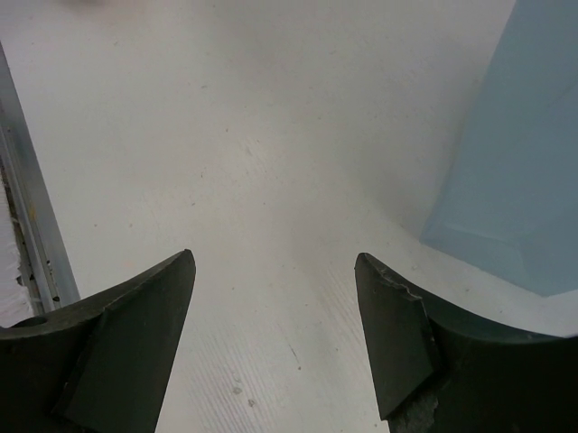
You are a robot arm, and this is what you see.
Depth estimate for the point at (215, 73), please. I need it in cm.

The depth is 40.8 centimeters.

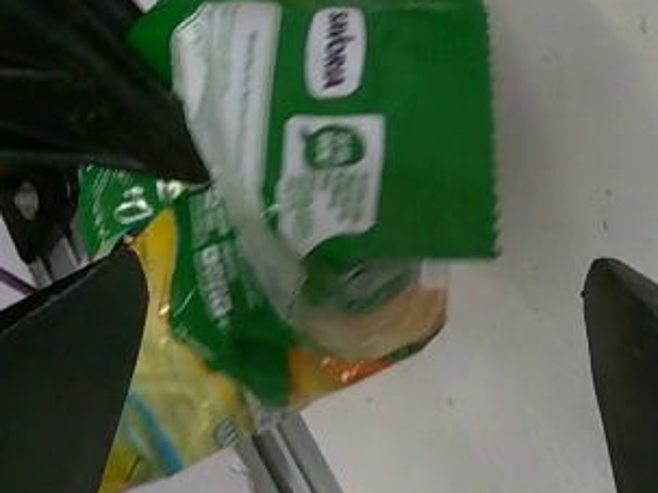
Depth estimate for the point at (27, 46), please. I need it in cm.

The depth is 17.7 centimeters.

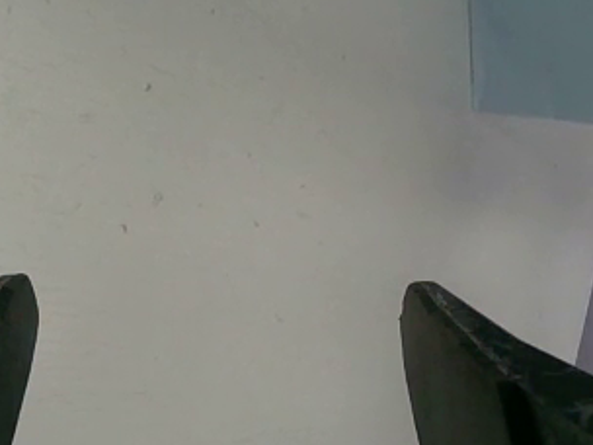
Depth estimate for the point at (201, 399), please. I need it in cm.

The depth is 35.4 centimeters.

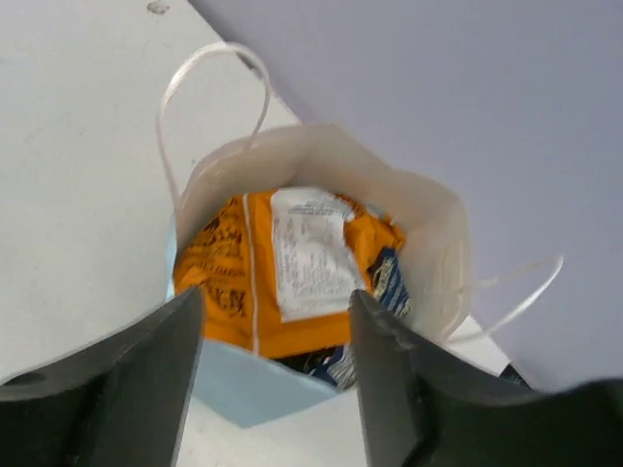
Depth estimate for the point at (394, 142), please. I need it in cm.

The depth is 57.6 centimeters.

